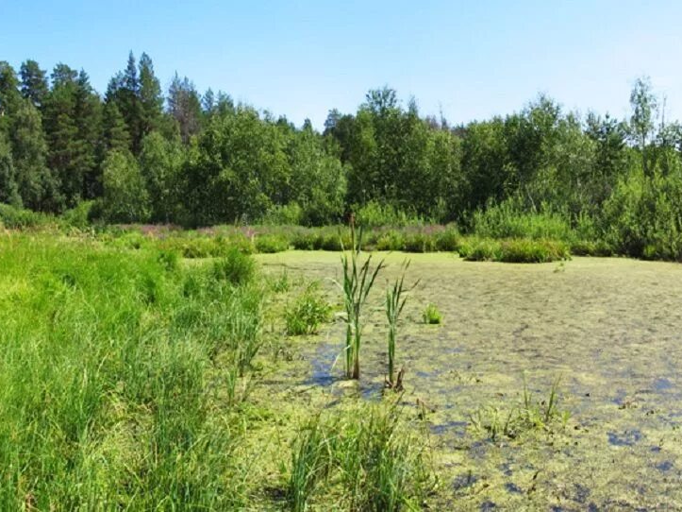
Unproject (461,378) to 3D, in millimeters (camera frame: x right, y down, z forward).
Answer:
(763, 771, 3864)

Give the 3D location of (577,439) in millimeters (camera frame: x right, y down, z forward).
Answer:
(1107, 859, 2811)

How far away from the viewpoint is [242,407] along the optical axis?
333 centimetres

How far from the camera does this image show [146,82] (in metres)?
58.7

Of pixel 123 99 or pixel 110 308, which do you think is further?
pixel 123 99

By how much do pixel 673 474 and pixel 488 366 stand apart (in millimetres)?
1752

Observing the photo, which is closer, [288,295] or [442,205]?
[288,295]

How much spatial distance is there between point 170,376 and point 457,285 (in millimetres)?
5441

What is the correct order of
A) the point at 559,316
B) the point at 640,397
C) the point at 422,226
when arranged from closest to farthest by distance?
the point at 640,397 → the point at 559,316 → the point at 422,226

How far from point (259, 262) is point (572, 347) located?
25.4ft

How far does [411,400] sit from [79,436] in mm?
1714

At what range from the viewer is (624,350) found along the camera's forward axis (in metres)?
4.41

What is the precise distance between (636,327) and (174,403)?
4008 mm

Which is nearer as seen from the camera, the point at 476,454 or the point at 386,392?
the point at 476,454

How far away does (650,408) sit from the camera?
3.18 meters

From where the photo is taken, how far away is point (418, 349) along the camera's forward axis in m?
4.69

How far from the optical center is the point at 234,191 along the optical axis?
81.1ft

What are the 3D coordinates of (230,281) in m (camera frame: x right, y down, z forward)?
(-1.20, 0.29, 7.05)

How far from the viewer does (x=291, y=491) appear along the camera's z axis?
233 centimetres

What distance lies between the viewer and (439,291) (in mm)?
7693

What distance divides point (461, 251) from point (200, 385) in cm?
979

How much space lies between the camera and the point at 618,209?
13651mm

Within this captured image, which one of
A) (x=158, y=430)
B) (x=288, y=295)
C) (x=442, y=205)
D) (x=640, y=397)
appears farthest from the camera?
(x=442, y=205)
